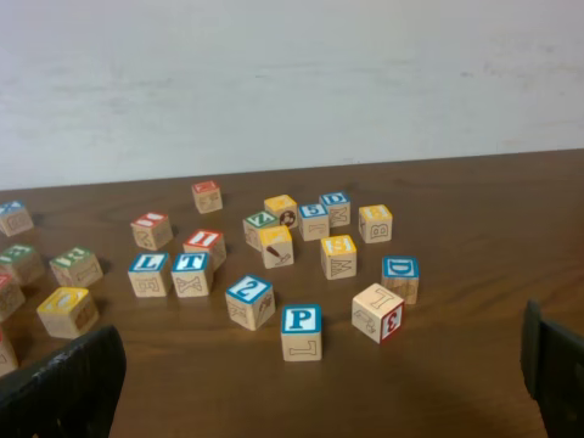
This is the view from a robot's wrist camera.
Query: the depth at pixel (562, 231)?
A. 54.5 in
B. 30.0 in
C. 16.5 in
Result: C. 16.5 in
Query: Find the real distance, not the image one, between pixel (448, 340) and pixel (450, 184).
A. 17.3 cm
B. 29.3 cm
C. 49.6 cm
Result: B. 29.3 cm
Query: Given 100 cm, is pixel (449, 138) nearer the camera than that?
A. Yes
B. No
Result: A. Yes
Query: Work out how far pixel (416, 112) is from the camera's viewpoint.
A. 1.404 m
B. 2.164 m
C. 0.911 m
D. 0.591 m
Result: D. 0.591 m
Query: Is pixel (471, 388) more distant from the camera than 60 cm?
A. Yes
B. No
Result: B. No
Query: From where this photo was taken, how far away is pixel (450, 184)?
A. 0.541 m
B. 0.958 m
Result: A. 0.541 m
